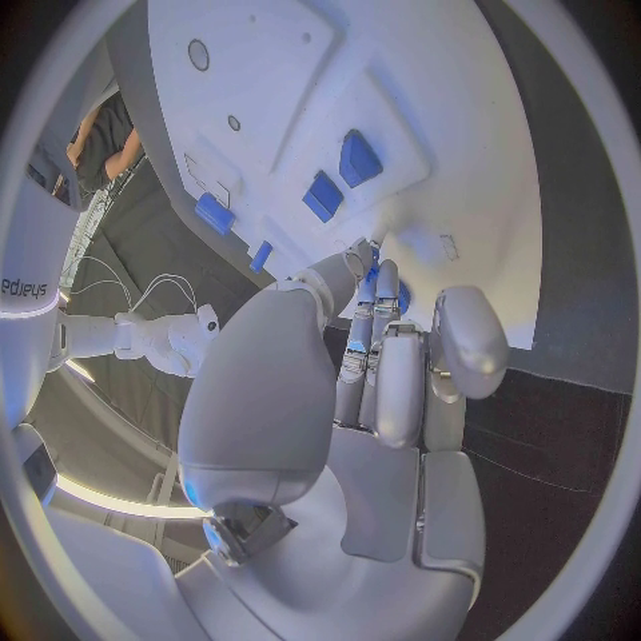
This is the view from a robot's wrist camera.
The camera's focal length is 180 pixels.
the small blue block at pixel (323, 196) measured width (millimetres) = 20
